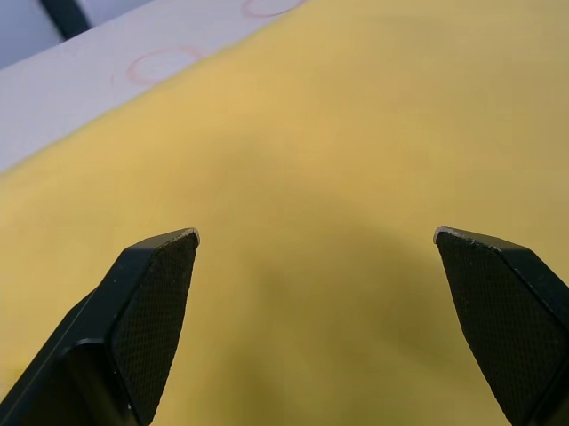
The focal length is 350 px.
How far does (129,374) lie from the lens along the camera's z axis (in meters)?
0.060

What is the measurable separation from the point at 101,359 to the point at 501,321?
76 mm

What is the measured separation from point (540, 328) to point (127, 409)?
7.5 cm

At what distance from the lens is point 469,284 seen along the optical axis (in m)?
0.083

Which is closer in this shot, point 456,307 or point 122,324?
point 122,324

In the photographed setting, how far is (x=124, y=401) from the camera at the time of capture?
0.198 feet

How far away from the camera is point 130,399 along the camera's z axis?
61mm

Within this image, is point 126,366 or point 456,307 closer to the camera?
point 126,366

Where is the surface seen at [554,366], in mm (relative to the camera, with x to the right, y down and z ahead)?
(46, 26, 58)

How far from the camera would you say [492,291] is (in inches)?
2.91

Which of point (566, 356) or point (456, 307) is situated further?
point (456, 307)

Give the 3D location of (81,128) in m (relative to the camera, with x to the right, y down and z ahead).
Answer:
(-0.189, -0.078, 0.320)

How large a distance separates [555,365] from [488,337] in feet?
0.059

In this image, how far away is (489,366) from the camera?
75 millimetres

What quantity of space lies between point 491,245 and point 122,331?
0.076m

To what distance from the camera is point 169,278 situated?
7.8cm

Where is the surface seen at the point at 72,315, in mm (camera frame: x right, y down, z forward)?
(-37, 18, 60)

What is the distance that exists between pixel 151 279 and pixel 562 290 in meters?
0.078

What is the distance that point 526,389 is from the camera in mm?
64

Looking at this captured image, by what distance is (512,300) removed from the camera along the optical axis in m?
0.068
